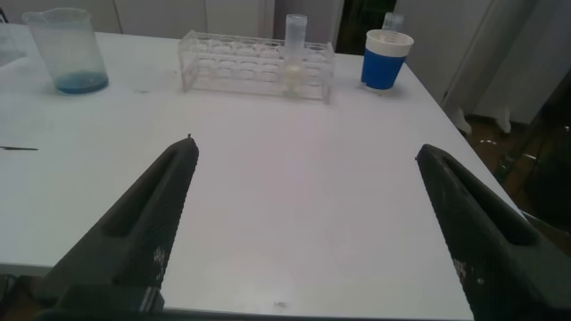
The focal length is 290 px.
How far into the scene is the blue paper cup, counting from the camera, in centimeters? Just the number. 46.2
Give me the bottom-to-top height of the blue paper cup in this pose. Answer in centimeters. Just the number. 9.0
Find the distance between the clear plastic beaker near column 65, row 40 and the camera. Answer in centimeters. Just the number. 38.8
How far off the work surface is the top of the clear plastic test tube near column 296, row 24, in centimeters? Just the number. 11.6
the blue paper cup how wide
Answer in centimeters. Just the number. 6.3
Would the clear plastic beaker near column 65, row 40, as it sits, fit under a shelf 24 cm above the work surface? Yes
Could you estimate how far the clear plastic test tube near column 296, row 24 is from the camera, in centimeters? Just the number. 41.9
